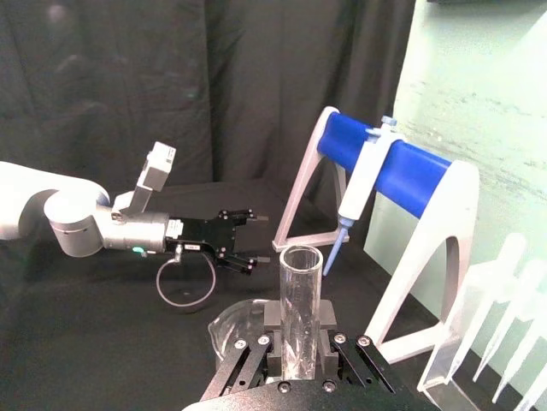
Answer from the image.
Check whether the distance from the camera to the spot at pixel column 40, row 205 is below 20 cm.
no

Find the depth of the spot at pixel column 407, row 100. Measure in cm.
89.1 cm or so.

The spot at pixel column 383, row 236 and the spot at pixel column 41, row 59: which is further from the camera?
The spot at pixel column 383, row 236 is further.

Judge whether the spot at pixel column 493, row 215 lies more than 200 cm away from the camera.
no

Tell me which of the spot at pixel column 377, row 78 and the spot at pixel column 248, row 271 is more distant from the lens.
The spot at pixel column 377, row 78, I'd say.

